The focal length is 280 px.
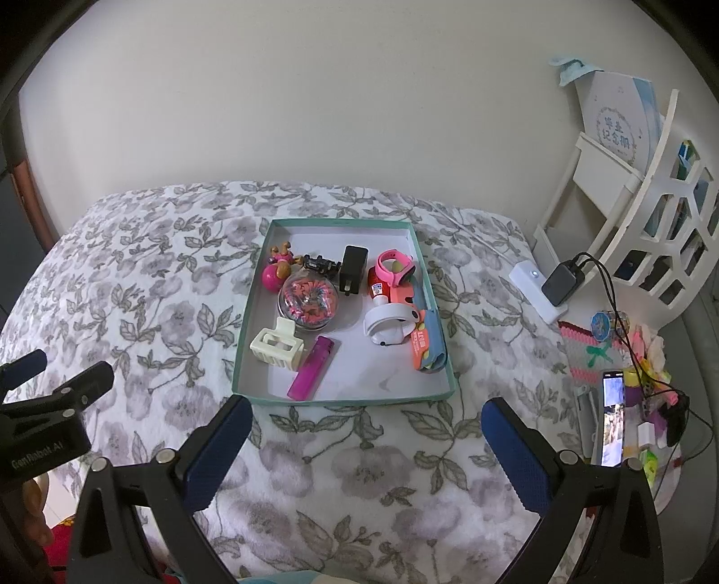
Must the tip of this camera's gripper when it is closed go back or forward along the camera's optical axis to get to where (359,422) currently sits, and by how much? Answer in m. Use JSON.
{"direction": "forward", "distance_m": 0.141}

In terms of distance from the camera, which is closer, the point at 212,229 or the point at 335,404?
the point at 335,404

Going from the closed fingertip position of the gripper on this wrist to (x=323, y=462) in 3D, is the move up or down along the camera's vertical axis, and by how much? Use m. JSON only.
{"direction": "down", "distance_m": 0.106}

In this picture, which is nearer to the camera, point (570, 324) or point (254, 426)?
point (254, 426)

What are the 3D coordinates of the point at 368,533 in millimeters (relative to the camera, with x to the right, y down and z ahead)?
(4, 204, 202)

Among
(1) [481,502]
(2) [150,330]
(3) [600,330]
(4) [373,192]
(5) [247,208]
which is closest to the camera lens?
(1) [481,502]

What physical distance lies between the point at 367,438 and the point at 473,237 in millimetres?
407

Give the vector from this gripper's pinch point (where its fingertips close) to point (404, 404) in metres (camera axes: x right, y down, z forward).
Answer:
(0.042, 0.059, 0.157)

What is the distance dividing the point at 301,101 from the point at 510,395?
62.7 cm

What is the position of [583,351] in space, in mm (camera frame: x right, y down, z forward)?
(375, 60, 361)

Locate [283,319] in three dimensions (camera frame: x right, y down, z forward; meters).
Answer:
(-0.089, 0.004, 0.296)

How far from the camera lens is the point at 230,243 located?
0.413 meters

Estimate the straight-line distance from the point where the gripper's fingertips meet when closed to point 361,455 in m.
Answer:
0.158

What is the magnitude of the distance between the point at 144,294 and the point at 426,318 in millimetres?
421

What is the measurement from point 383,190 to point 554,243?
17.82 inches

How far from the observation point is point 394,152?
1.635ft

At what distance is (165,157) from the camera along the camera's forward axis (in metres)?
0.504

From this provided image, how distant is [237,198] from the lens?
50.0 centimetres

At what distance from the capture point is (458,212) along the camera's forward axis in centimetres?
53.2

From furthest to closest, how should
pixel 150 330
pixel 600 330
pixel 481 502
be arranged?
pixel 600 330
pixel 150 330
pixel 481 502

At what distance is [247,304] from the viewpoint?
0.311 meters

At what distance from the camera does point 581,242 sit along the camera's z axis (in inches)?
22.32

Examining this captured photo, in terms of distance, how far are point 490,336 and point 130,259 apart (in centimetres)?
63.0

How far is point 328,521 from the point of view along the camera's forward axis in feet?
0.676

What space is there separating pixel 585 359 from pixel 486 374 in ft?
0.741

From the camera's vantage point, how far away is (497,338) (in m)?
0.350

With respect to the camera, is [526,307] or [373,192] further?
[373,192]
